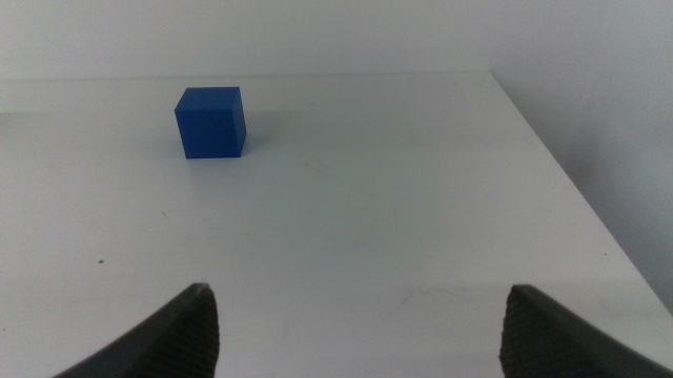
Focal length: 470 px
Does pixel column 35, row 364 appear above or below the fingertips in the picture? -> Below.
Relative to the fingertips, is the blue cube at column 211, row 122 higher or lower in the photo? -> Higher.
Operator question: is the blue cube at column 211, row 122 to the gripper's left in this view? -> Yes.
